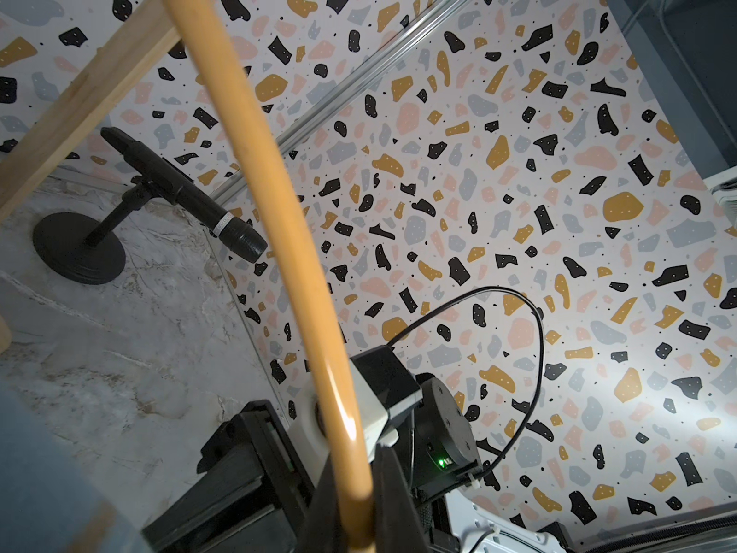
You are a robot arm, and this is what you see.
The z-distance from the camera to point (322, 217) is 73.5 centimetres.
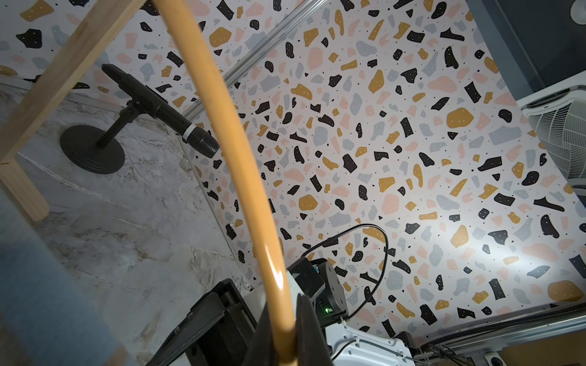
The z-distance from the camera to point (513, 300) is 56.2 centimetres.
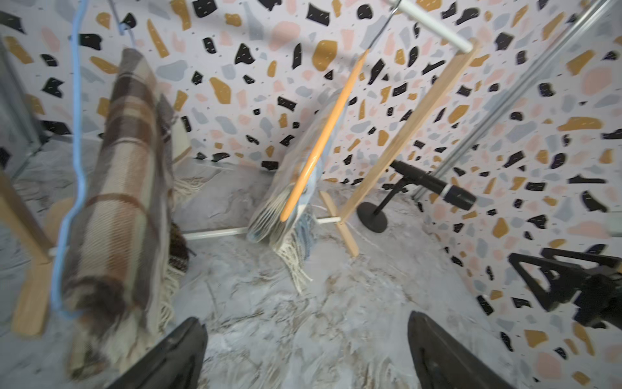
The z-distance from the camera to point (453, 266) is 80.9 centimetres.
